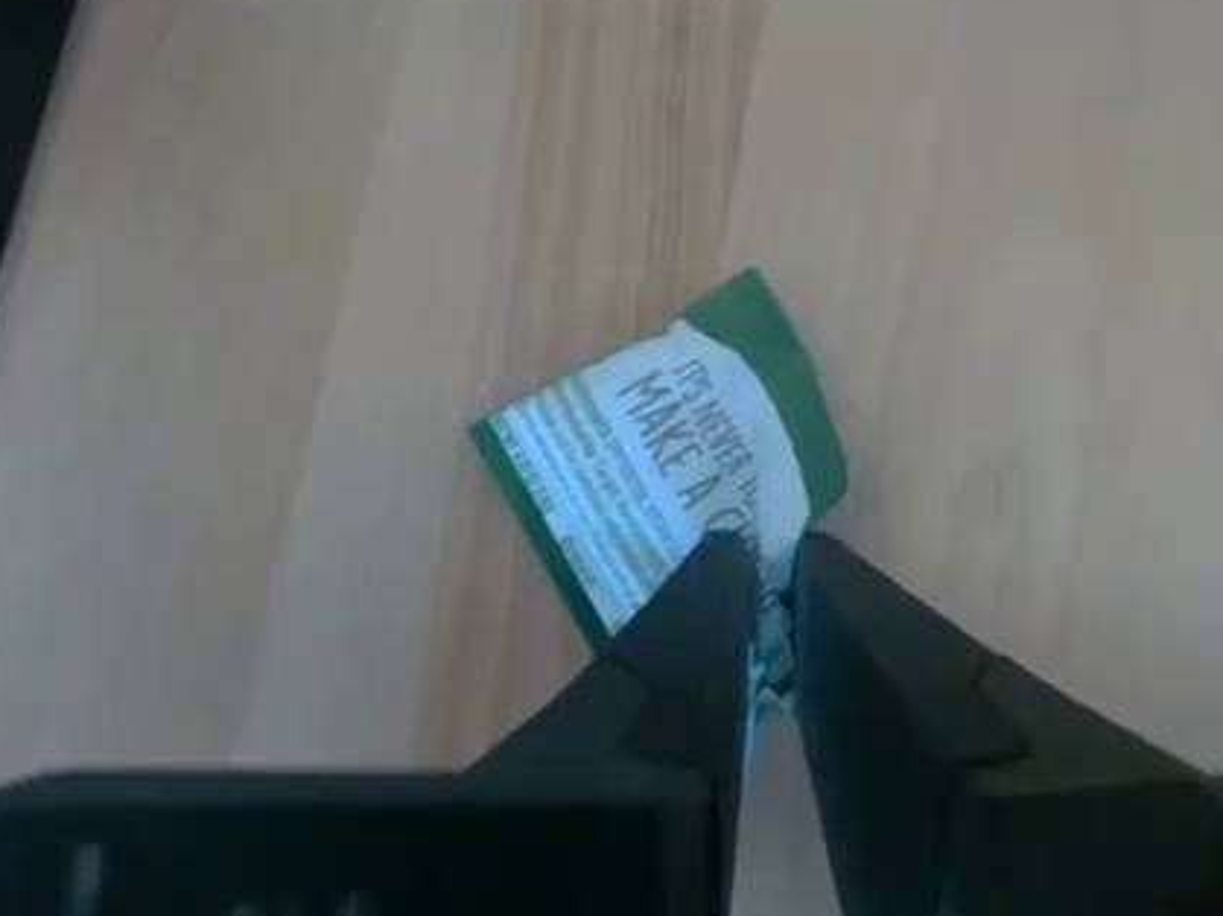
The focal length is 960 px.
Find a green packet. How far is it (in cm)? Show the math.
Location: (675, 444)
Edges: (564, 595), (835, 441)
Size in the image = sqrt((835 - 564)^2 + (595 - 441)^2) = 312 px
Actual size ≈ 3.2 cm
Depth = focal length * actual size / size in the image = 960 * 3.2 / 312 = 9.8 cm
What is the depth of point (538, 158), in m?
0.106
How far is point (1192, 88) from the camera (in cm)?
10.5
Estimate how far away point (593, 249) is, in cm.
10.4
